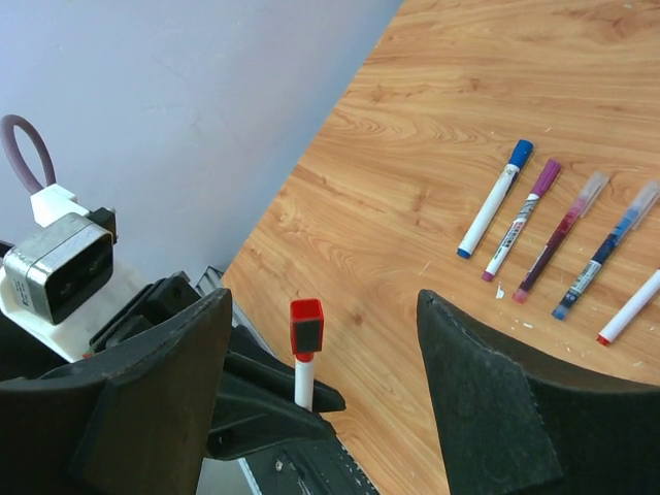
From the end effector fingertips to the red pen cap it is 1.9 cm.
